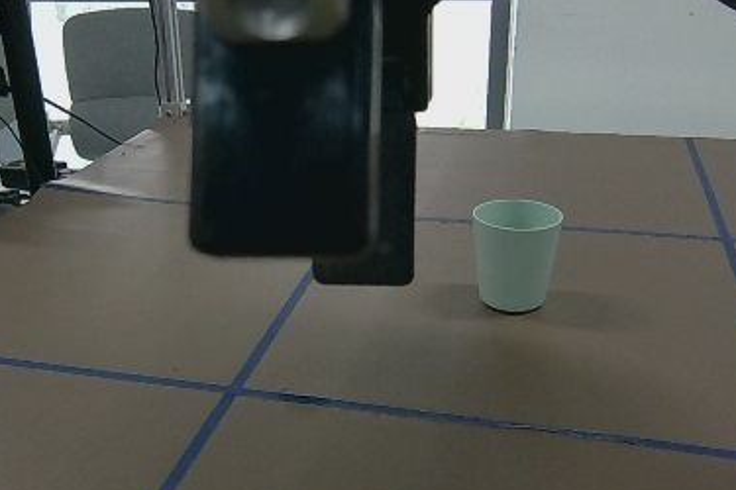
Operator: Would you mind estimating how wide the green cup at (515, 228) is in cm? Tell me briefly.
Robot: In reality, the green cup at (515, 228) is 6.7cm wide.
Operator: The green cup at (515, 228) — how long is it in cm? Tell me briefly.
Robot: End to end, the green cup at (515, 228) spans about 10.4cm.
